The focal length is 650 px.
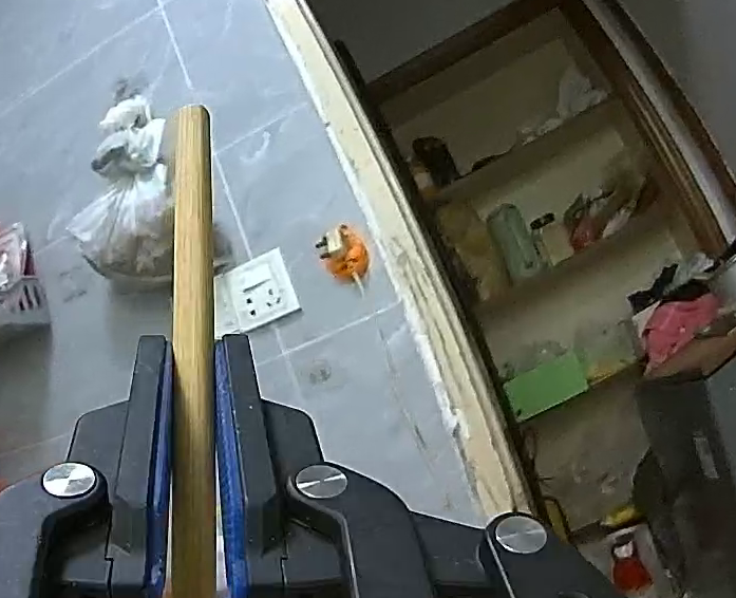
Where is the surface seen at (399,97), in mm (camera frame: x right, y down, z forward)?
(128, -693, 2216)

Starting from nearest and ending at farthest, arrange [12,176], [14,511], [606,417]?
[14,511] → [12,176] → [606,417]

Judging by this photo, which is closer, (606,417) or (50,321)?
(50,321)

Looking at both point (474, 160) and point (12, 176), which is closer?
point (12, 176)

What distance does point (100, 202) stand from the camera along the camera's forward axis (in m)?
0.806

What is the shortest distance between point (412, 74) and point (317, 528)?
7.271 ft

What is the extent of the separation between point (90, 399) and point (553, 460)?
1.500 meters

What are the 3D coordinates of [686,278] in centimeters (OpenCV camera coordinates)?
(99.4, -1.9, 183.4)

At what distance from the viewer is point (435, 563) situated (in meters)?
0.080

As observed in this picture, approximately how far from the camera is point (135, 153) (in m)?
0.811

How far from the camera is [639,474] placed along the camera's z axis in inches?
61.81

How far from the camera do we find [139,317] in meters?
0.871

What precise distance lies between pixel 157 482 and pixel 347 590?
0.100 ft

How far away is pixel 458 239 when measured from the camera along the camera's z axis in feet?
6.909

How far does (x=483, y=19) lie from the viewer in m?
2.111

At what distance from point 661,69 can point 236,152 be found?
1.485 metres

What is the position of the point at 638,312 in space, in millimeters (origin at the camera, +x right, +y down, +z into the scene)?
(834, 69, 1871)

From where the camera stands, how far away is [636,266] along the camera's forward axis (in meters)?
1.982

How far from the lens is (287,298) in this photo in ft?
2.690

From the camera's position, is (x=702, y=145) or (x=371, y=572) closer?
(x=371, y=572)

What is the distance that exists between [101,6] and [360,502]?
3.676ft

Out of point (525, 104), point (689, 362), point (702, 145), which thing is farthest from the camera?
point (525, 104)
